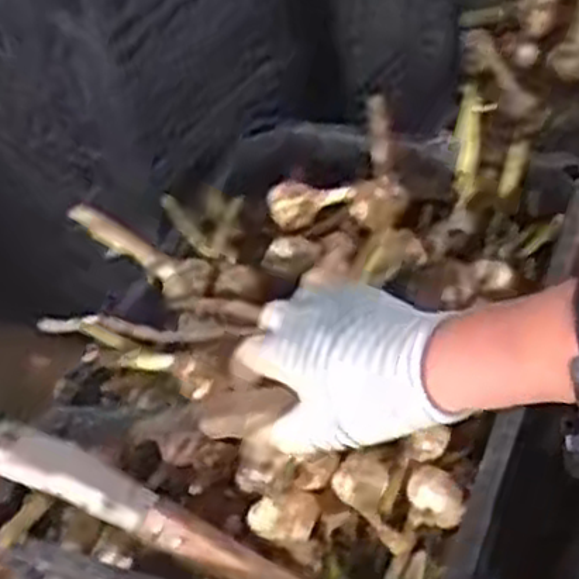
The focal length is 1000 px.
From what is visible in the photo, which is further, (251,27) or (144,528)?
(251,27)

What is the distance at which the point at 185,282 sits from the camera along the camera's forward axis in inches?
28.30

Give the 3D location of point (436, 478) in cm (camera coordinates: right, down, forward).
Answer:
(8.7, 11.2, 58.2)

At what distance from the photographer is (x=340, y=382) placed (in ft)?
1.637

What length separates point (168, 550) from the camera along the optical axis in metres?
0.576

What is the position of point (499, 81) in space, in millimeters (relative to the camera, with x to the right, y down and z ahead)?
(250, -245, 1203)

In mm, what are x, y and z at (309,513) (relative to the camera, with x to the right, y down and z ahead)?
(12, 133, 582)

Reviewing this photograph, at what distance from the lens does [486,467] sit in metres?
0.577

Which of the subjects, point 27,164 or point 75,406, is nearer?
point 75,406

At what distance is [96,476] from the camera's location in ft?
1.970

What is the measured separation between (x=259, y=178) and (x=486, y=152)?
20.3cm

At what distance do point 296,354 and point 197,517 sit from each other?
134 millimetres

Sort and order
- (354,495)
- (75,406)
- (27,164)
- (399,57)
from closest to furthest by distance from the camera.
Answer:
(354,495), (75,406), (27,164), (399,57)

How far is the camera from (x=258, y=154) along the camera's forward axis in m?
0.872

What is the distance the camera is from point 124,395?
675mm

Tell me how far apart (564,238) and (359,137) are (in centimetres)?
23.4

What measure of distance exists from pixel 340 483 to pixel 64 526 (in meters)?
0.178

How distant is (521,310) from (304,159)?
433mm

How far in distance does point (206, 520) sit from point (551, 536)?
406mm

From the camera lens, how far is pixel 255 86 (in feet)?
2.872

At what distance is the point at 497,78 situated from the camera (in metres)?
1.205

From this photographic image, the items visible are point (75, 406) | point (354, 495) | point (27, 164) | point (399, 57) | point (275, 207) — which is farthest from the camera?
point (399, 57)

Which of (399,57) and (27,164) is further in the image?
(399,57)
